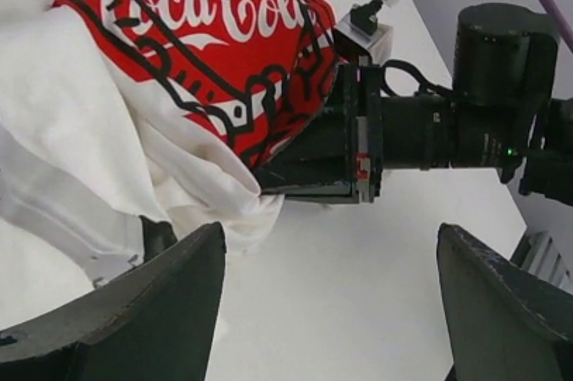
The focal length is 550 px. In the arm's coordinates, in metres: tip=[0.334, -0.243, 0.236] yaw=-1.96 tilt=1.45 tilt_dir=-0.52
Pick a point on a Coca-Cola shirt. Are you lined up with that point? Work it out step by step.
Coca-Cola shirt: pixel (199, 52)
Spot straight below the gripper: (23, 349)
Error right in the image ≈ 0.051 m
Error up in the image ≈ 0.207 m
Image right, in the arm's axes = (cos(yaw), sin(yaw)) = (cos(-1.96), sin(-1.96)) = (-0.379, -0.925)
Image up, in the arm's axes = (-sin(yaw), cos(yaw)) = (0.925, -0.379)
Move = error right × image right + error up × image up = 0.051 × (-0.379, -0.925) + 0.207 × (0.925, -0.379) = (0.172, -0.126) m
Goal = tip + move = (0.334, -0.243) + (0.172, -0.126) = (0.506, -0.369) m
Length of the move = √(0.172² + (-0.126)²) = 0.213 m
Lined up (within 0.02 m)? 0.213 ≥ 0.02, so no
